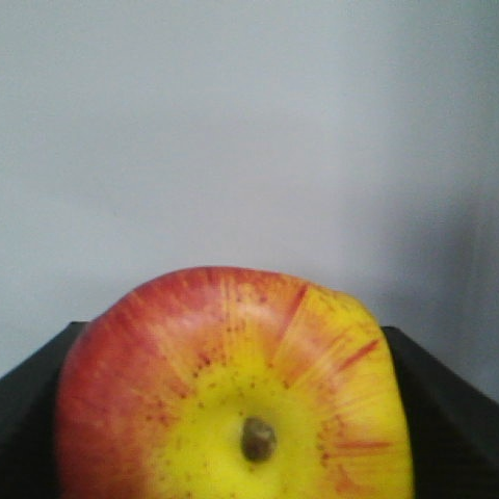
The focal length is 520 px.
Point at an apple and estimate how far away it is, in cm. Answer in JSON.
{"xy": [228, 382], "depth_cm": 8.8}
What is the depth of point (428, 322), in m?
0.151
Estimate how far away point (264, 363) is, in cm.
8.8
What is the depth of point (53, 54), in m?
0.146
